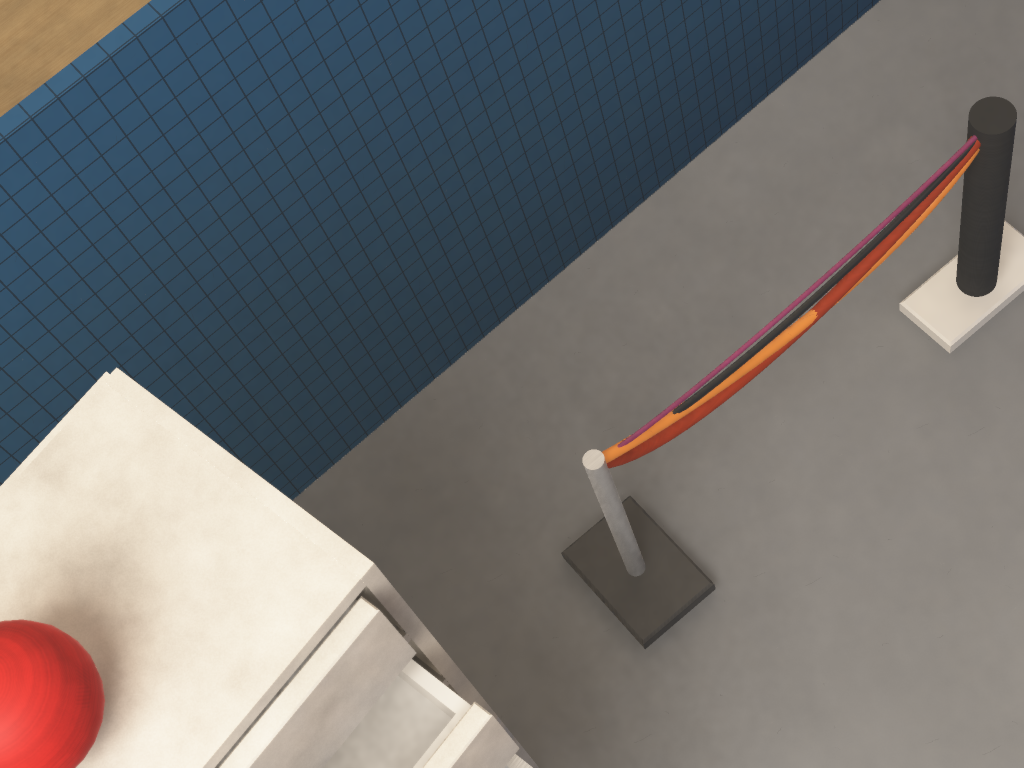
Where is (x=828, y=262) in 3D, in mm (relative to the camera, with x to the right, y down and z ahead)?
(248, -95, 1241)

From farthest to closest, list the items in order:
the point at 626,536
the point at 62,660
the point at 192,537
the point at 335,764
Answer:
the point at 626,536 → the point at 335,764 → the point at 192,537 → the point at 62,660

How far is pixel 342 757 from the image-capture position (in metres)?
0.870

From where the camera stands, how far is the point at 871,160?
1.274m

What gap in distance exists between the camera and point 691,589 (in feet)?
3.701

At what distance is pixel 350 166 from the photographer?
4.637ft

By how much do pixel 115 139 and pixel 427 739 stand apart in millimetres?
574

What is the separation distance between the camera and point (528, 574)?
117.5 centimetres

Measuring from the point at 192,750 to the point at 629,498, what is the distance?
51.4cm

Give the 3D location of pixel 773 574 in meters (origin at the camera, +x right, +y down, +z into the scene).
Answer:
(0.187, 0.136, 1.136)

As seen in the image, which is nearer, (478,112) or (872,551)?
(872,551)

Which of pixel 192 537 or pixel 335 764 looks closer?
pixel 192 537

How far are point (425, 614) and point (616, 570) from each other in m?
0.148

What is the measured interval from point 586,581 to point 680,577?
6.8 centimetres

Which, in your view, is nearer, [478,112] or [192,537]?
[192,537]

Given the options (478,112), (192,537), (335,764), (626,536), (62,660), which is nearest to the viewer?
(62,660)

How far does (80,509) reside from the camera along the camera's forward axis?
0.788m

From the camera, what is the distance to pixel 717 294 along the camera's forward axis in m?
1.248

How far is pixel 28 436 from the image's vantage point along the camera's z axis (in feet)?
4.477

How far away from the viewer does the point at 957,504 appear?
3.712 ft

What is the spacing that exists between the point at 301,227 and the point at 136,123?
240 mm

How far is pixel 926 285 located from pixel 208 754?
702 mm

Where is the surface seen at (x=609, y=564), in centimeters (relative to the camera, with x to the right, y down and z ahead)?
(7.1, 13.1, 114.9)
